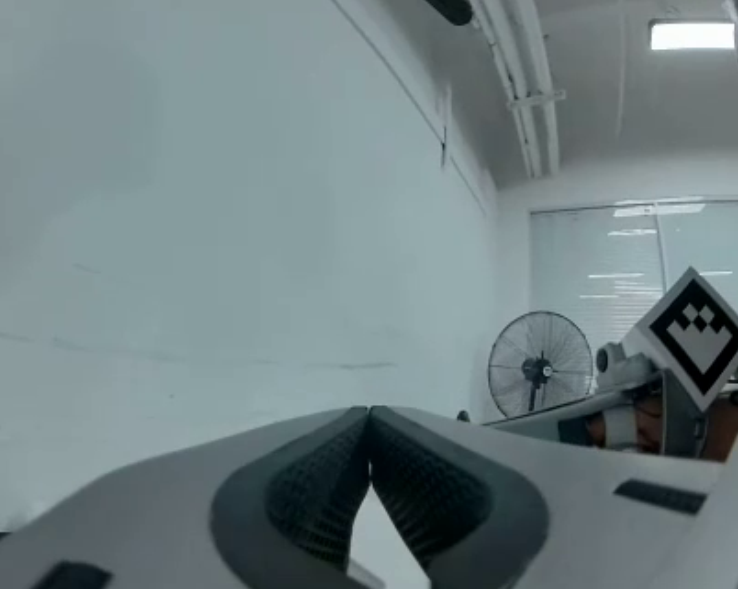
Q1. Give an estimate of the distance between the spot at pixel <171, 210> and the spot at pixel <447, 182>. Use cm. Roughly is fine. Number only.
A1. 120

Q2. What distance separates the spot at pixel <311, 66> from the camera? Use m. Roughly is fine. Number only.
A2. 0.54

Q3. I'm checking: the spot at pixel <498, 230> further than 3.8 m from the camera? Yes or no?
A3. no

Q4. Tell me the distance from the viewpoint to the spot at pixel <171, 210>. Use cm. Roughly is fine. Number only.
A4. 36

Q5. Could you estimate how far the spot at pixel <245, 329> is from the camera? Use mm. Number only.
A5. 488

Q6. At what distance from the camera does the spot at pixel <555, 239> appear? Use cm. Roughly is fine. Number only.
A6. 216

